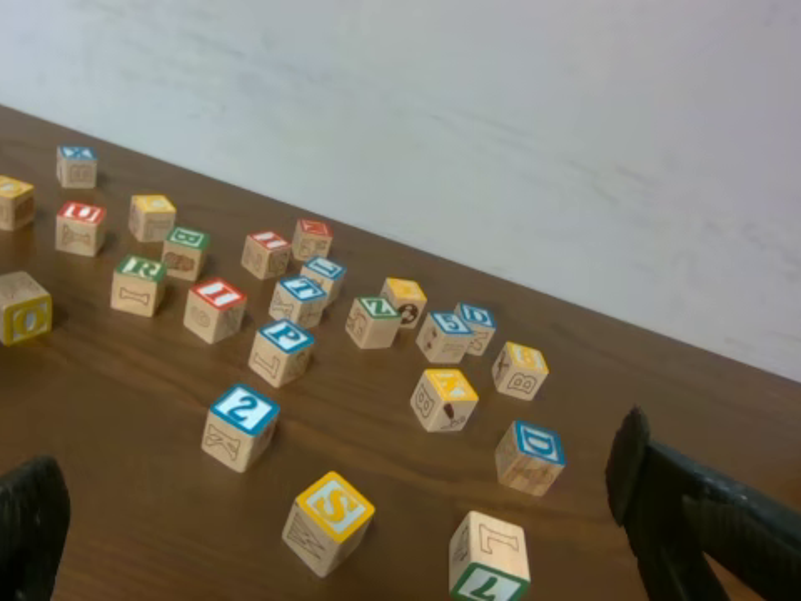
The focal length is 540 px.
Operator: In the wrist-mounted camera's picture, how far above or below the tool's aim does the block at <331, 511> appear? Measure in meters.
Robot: down by 0.125
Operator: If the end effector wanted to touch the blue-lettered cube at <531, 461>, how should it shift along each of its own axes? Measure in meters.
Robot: right by 0.122; down by 0.155; forward by 0.186
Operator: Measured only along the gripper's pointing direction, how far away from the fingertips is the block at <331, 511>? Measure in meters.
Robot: 0.117
